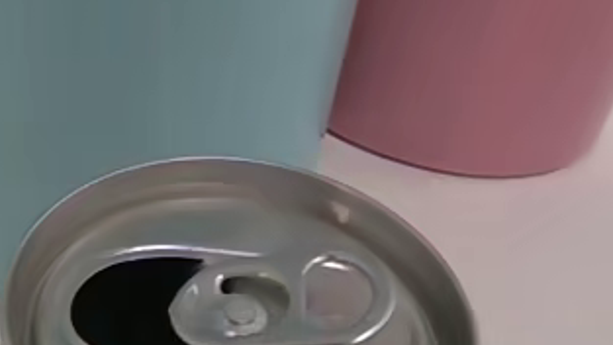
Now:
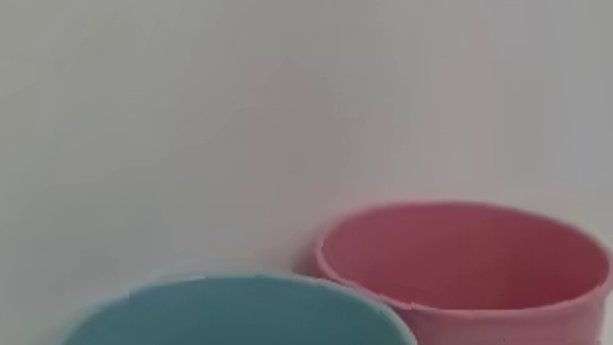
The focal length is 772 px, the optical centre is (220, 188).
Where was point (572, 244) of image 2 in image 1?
out of view
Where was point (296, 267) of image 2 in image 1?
out of view
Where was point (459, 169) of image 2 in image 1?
out of view
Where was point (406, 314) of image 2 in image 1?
out of view
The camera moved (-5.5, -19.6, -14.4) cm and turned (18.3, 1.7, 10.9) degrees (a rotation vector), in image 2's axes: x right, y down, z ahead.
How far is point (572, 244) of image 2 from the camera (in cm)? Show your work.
Same point in image 1: out of view, so can't triangulate
Depth ≈ 45.9 cm
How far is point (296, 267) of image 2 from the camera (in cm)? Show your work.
Same point in image 1: out of view, so can't triangulate
Depth ≈ 48.4 cm
